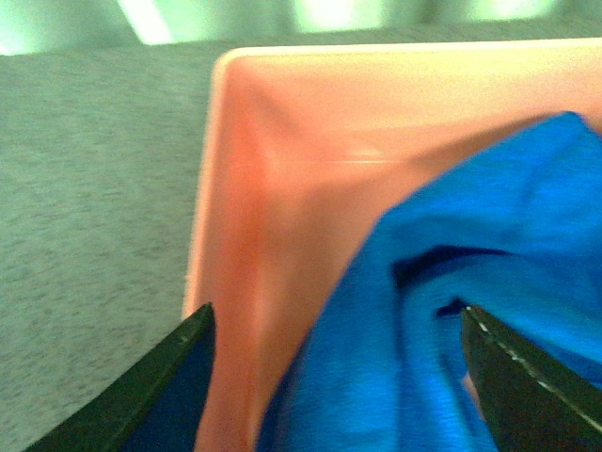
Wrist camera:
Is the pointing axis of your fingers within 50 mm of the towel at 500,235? No
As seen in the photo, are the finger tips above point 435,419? Yes
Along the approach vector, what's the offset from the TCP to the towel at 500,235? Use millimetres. 102 mm
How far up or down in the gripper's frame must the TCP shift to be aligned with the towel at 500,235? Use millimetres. Down by 36 mm
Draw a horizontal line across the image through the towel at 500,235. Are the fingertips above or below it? Below
